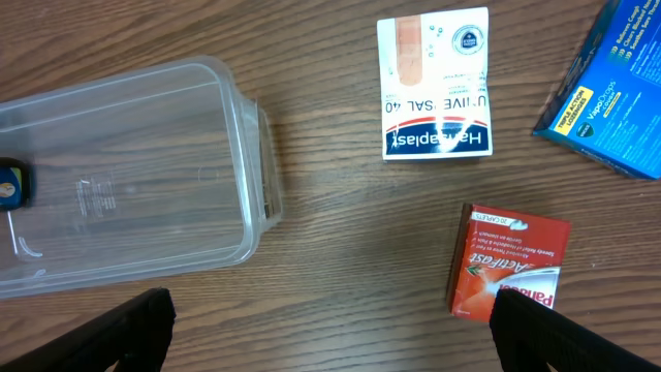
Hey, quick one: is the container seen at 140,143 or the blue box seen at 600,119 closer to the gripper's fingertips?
the blue box

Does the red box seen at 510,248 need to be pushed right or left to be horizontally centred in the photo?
left

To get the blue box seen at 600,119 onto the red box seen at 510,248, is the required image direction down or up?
down

